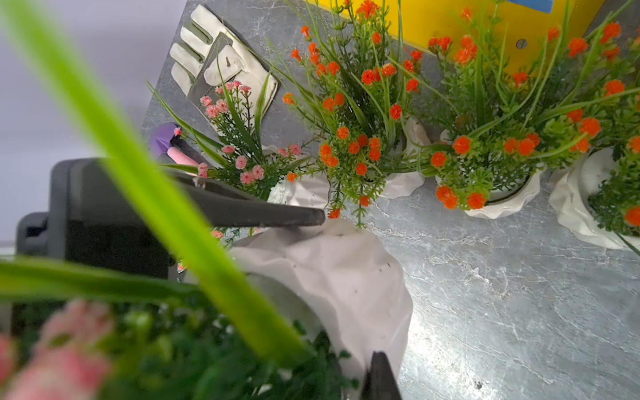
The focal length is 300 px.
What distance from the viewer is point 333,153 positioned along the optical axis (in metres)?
0.211

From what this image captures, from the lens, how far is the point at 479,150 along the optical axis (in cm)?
16.0

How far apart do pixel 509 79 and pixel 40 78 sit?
691mm

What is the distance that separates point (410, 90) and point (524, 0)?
84 mm

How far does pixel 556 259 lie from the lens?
0.258m

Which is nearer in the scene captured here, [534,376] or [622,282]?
[622,282]

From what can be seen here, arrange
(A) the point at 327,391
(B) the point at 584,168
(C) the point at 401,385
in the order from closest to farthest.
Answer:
(A) the point at 327,391
(B) the point at 584,168
(C) the point at 401,385

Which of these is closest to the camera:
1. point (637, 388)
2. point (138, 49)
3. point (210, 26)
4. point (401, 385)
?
point (637, 388)

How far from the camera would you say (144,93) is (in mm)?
642

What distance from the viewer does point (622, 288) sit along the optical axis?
0.232m

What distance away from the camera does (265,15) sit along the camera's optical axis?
0.470 m

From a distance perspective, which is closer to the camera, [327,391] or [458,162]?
[327,391]

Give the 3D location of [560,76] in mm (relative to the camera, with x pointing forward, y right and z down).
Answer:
(150, 131, -63)

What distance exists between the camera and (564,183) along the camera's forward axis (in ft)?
0.683

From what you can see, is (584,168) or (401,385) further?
(401,385)

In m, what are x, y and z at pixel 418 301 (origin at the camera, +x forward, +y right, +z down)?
(0.323, 0.112, 0.106)

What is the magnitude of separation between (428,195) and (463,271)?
8.4cm

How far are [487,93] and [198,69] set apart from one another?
1.621 ft

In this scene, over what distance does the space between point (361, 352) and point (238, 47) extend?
0.498 metres

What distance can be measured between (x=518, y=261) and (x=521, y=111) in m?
0.179

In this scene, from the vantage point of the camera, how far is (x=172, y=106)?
1.883 ft

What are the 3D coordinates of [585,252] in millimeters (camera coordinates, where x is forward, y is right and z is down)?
(247, 242, 45)

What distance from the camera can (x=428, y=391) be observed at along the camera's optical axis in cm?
31.1
